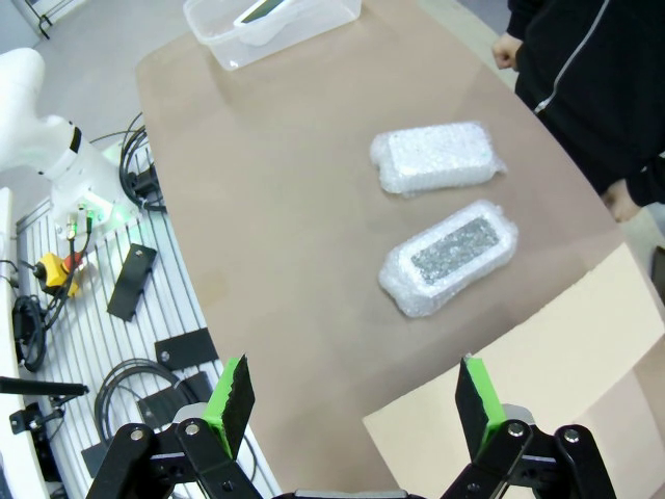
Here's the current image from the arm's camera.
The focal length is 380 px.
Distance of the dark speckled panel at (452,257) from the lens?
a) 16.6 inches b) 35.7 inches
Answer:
a
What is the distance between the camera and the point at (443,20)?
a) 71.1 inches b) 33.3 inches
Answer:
a
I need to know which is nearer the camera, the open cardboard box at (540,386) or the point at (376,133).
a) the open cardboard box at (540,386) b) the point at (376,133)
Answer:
a
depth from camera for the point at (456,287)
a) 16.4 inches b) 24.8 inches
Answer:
a
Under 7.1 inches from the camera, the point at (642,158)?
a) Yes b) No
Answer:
b
